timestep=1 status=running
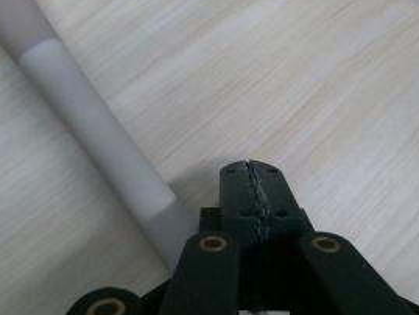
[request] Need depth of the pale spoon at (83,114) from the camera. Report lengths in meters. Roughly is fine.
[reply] 0.10 meters
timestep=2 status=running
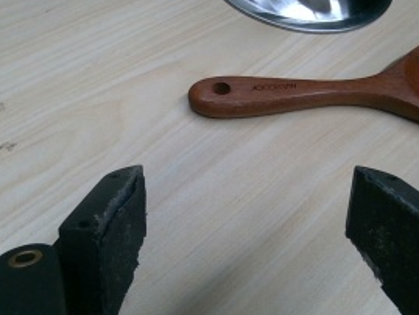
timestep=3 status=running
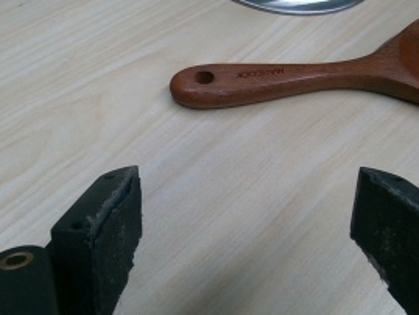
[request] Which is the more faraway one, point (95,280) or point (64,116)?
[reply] point (64,116)
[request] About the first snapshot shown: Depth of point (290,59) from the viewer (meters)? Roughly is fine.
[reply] 0.13 meters
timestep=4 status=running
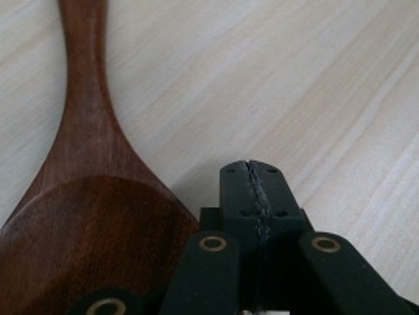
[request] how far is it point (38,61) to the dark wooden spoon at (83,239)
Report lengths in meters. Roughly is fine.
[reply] 0.07 meters
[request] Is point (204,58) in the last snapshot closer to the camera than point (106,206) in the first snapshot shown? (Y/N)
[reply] N
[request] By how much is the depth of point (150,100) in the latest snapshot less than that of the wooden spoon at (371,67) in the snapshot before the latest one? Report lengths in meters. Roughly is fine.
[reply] 0.05 meters
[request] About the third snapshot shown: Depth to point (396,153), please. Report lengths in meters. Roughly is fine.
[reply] 0.17 meters
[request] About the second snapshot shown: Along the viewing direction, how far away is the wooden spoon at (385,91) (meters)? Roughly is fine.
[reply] 0.19 meters
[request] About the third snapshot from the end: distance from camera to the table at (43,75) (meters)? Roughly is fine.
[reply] 0.20 meters
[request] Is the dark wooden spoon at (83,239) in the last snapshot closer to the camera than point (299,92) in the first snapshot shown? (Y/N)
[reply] Y
